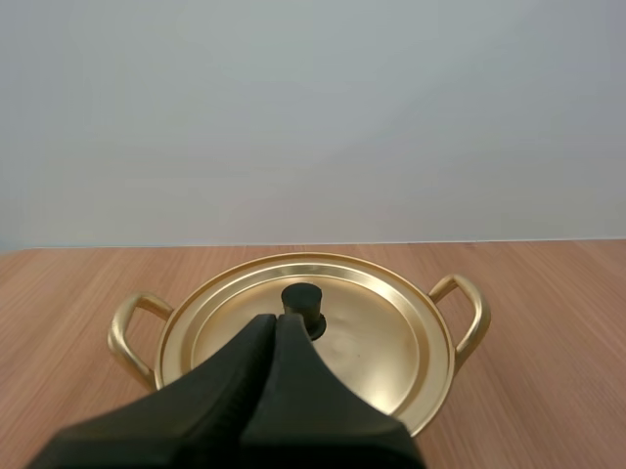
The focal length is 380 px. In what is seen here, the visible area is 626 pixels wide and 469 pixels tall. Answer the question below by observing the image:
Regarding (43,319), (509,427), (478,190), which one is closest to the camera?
(509,427)

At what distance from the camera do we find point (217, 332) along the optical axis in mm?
229

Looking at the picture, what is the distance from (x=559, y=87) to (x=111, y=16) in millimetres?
409

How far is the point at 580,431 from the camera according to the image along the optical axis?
0.24 m

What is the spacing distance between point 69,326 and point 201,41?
0.27 m

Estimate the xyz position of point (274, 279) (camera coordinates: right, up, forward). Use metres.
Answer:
(-0.033, -0.033, 0.274)

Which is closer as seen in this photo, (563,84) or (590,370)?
(590,370)

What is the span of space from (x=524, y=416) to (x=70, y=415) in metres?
0.30

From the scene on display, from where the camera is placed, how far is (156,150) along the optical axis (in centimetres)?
37.3

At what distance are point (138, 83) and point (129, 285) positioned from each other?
7.50 inches

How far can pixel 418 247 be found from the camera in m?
0.43

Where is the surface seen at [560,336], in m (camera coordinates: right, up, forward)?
(0.201, -0.086, 0.314)

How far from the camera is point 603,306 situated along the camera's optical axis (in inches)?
13.71

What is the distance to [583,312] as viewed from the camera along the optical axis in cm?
34.1

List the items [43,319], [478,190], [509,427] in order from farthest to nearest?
[478,190] → [43,319] → [509,427]

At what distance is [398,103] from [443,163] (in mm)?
83

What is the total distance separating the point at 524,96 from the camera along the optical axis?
14.44 inches

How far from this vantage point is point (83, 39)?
0.32 meters

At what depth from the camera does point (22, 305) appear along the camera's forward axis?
34.6 centimetres

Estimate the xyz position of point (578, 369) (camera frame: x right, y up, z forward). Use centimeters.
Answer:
(19.6, -10.3, 28.5)

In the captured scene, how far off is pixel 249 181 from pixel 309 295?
21.3cm

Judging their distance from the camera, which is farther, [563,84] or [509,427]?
[563,84]

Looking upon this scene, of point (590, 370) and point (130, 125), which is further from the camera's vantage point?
point (130, 125)
